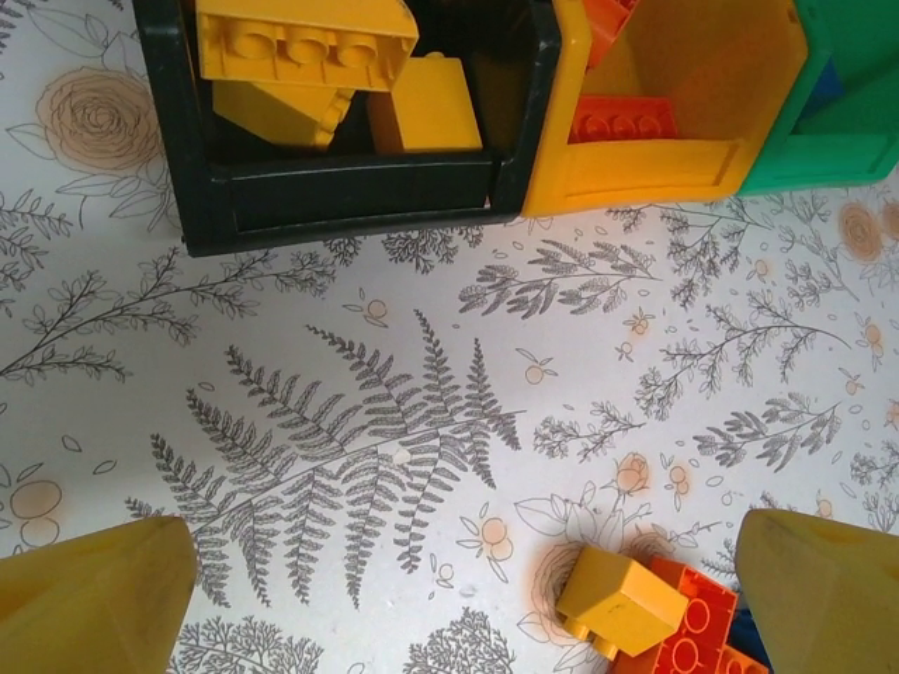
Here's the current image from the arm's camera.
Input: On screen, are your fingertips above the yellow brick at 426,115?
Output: No
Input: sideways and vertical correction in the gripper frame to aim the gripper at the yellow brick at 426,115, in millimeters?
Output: Left by 13 mm, up by 58 mm
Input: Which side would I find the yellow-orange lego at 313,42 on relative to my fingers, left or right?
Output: Left
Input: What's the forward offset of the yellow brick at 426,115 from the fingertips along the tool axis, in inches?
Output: 5.8 in
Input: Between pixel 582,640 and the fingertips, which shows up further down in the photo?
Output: Pixel 582,640
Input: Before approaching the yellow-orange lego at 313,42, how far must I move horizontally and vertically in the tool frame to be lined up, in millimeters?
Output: Left by 46 mm, up by 81 mm
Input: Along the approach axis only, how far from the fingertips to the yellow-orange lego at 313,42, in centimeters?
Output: 12.4 cm
